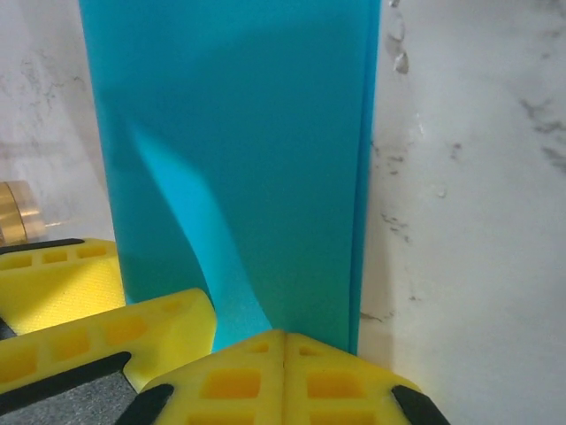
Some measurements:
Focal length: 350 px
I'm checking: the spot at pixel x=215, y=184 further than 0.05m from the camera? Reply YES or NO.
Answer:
YES
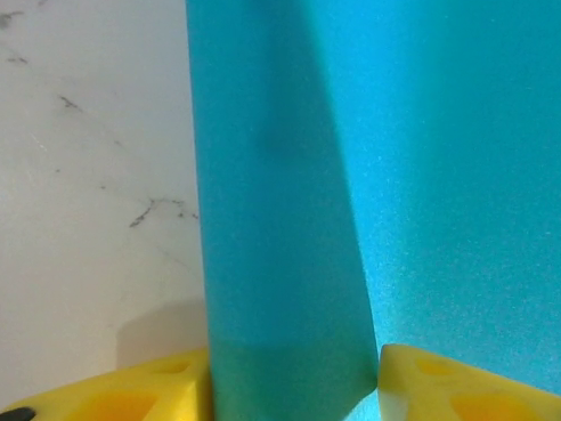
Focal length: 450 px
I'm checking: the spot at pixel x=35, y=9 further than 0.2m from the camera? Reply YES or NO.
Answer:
NO
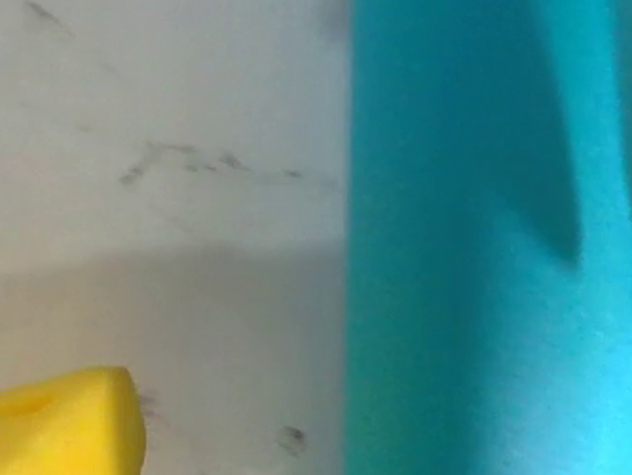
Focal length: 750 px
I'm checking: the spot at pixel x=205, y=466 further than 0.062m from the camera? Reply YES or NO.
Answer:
YES
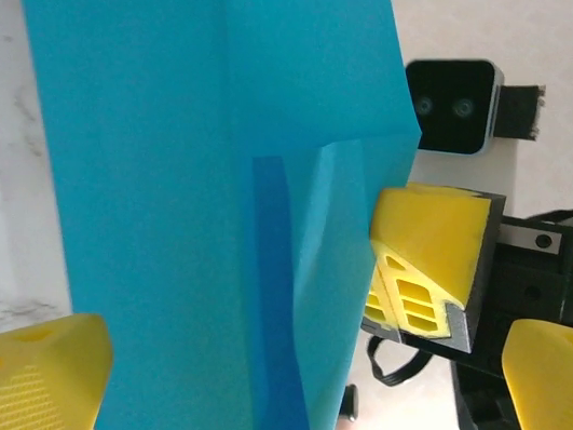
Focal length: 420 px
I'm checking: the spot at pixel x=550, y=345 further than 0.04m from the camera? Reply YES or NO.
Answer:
YES
